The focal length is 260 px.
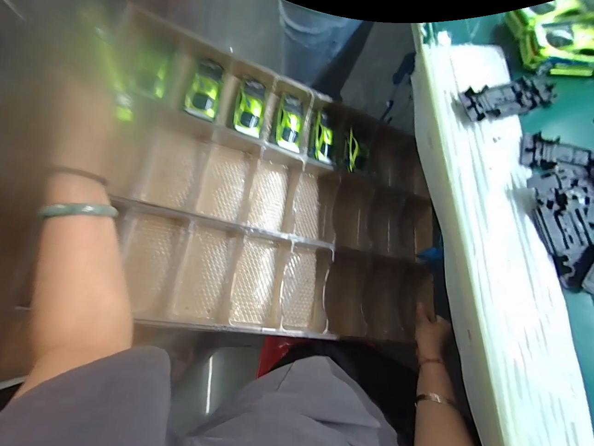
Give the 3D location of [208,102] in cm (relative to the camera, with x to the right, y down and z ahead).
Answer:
(-15.0, -20.4, 44.0)

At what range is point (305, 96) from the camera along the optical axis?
51.9cm

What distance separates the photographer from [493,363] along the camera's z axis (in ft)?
0.863

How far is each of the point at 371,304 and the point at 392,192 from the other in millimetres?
251

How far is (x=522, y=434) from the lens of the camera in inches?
9.63

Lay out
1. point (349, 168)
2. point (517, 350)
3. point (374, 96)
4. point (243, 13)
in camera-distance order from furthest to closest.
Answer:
1. point (243, 13)
2. point (374, 96)
3. point (349, 168)
4. point (517, 350)

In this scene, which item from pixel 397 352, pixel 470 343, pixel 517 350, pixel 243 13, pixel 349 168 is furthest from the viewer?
pixel 243 13

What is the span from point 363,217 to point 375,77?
84.0cm

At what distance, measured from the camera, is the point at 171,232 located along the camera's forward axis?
0.403 metres

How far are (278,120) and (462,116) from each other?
295 mm

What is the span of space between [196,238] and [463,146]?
399 mm

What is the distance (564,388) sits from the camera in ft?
0.812

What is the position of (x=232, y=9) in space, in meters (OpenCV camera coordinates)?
(-0.330, -1.093, 1.336)

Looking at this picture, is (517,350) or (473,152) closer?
(517,350)

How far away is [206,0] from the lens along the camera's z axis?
4.330 feet

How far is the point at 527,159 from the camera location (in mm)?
321

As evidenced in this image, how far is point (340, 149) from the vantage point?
22.50 inches

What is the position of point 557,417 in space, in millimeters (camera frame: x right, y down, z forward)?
(247, 184, 246)

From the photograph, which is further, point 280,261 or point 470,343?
point 280,261

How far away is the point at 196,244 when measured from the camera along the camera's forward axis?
0.413 m

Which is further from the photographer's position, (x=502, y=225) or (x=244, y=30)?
(x=244, y=30)

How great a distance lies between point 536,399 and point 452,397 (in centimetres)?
15.0

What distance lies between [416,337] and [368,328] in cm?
9.3
